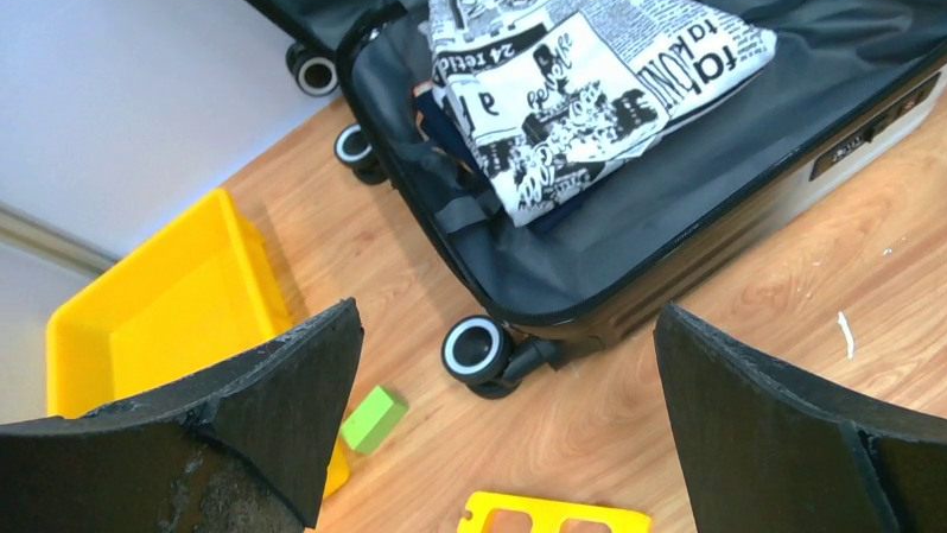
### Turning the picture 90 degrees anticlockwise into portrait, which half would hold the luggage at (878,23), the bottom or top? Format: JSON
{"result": "top"}

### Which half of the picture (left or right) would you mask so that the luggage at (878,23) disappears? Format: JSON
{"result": "right"}

